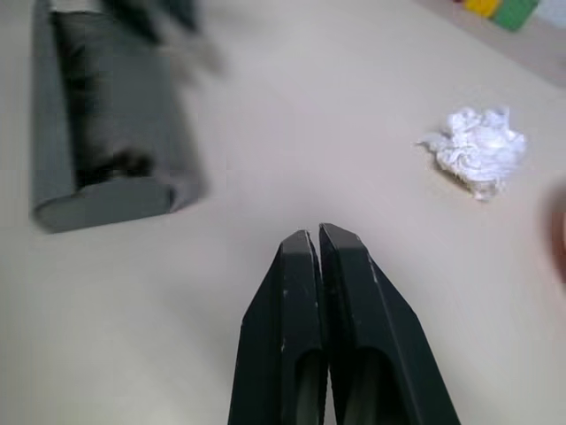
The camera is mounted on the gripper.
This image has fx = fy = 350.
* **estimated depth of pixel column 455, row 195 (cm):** 22.7
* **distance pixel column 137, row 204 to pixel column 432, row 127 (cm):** 21.5
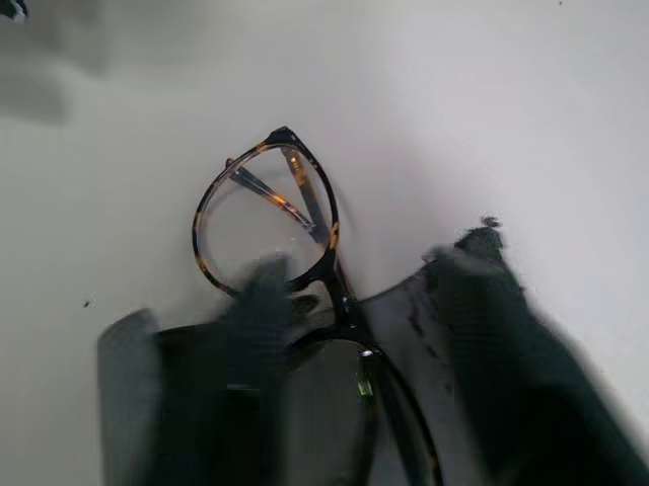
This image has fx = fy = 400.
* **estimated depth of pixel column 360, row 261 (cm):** 11.4
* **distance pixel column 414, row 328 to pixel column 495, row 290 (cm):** 3.8
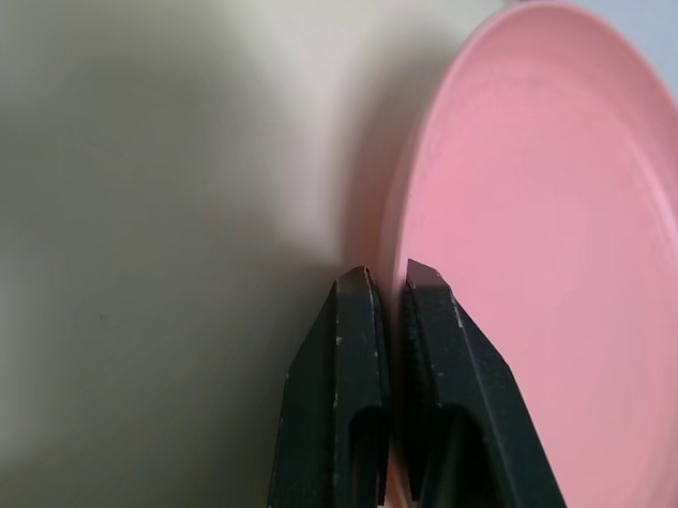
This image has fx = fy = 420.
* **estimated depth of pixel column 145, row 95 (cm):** 8.3
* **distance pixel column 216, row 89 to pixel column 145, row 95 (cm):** 1.5
